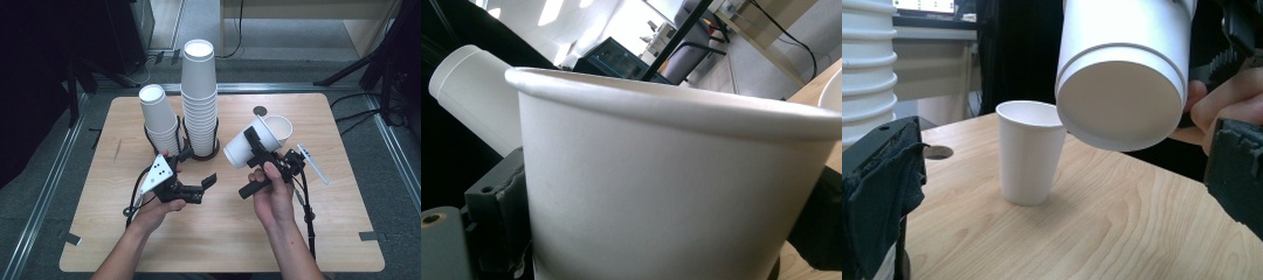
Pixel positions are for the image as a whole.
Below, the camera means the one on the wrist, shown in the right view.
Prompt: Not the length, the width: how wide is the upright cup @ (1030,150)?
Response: About 7.0 cm.

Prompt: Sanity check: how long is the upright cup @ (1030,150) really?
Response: About 12.9 cm.

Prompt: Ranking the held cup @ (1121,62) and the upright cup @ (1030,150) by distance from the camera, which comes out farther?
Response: The upright cup.

